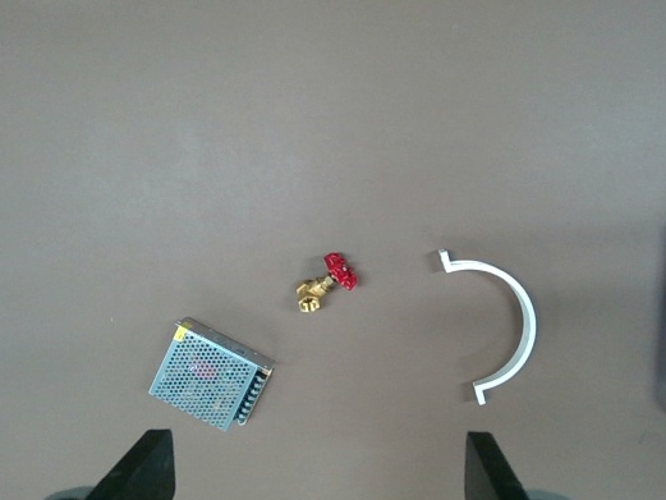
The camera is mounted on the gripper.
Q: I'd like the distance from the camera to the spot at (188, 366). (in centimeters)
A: 61.7
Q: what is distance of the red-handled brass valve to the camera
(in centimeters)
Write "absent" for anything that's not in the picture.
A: 59.4
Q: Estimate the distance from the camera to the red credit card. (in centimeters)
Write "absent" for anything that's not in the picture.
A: absent
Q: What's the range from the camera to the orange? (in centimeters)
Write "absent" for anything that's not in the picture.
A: absent
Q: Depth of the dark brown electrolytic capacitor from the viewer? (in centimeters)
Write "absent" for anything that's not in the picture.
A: absent
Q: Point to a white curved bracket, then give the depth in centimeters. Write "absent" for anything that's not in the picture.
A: (529, 328), 58.8 cm
